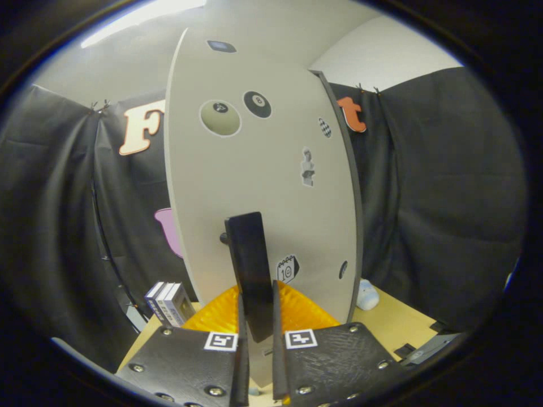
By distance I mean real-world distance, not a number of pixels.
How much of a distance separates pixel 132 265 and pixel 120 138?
0.750 m

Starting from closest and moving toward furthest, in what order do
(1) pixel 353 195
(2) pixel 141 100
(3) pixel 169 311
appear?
(1) pixel 353 195, (3) pixel 169 311, (2) pixel 141 100

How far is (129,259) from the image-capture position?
26.39 inches

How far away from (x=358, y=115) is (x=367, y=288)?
113.6 centimetres

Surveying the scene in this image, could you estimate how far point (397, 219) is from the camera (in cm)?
107.2

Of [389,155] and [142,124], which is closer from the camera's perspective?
[142,124]

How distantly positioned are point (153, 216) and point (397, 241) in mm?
1502

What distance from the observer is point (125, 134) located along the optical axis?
0.664 meters

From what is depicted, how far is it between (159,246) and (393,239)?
4.703ft

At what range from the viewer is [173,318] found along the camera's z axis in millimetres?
480

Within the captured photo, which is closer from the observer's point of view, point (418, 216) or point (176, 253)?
point (176, 253)

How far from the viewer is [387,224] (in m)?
1.058

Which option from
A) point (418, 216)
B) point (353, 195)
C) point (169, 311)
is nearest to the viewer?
point (353, 195)

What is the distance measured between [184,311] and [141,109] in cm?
112.9

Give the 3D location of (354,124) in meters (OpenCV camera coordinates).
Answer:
(0.515, -0.560, 0.957)

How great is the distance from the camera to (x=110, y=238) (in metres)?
0.633

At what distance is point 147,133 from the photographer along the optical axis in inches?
27.59

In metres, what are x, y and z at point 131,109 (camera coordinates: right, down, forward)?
(-0.745, -0.602, 0.658)

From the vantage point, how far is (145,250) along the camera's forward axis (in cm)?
70.3

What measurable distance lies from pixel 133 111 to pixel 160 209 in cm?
65.3

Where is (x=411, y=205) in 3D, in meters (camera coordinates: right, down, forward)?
(0.919, 0.003, 0.960)

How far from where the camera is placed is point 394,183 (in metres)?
1.039

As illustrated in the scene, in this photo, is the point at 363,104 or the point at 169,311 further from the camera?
the point at 363,104
